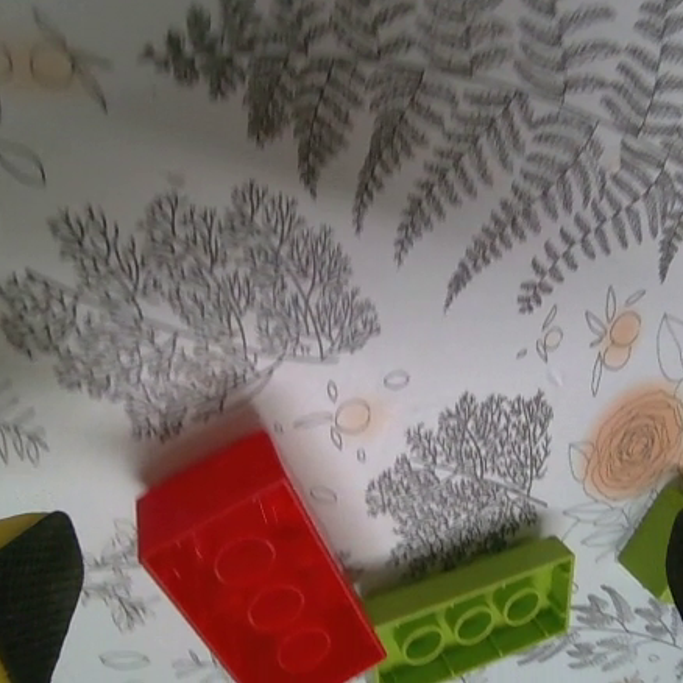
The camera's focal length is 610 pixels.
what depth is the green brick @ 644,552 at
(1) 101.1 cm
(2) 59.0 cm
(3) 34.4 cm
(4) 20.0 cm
4
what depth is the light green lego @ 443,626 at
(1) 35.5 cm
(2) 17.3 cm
2
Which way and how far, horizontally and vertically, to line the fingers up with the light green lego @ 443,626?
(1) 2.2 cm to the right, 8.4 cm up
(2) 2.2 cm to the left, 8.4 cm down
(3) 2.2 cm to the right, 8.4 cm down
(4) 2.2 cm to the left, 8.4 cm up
3
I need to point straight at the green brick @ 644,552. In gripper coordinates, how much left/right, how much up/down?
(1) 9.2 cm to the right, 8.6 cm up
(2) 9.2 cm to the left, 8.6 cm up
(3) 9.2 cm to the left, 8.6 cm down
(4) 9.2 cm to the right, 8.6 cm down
4
